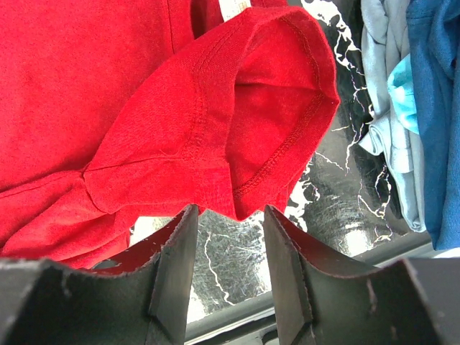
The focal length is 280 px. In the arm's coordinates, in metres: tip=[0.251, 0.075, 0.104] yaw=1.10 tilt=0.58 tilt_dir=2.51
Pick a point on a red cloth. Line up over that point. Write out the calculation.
Red cloth: pixel (144, 108)
Going straight down, the gripper lands at: (223, 184)
Offset right in the image ~ -0.047 m
Offset up in the image ~ 0.052 m
Image right, in the arm's axes = (cos(yaw), sin(yaw)) = (cos(1.10), sin(1.10)) = (0.454, 0.891)
Image up, in the arm's axes = (-sin(yaw), cos(yaw)) = (-0.891, 0.454)
Move = offset right * image right + offset up * image up = -0.047 * (0.454, 0.891) + 0.052 * (-0.891, 0.454) = (-0.068, -0.018) m
New position = tip + move = (0.251, 0.075) + (-0.068, -0.018) = (0.183, 0.057) m
Length of the move = sqrt((-0.068)**2 + (-0.018)**2) = 0.070 m
Lined up before the move (within 0.02 m)? 0.070 >= 0.02, so no
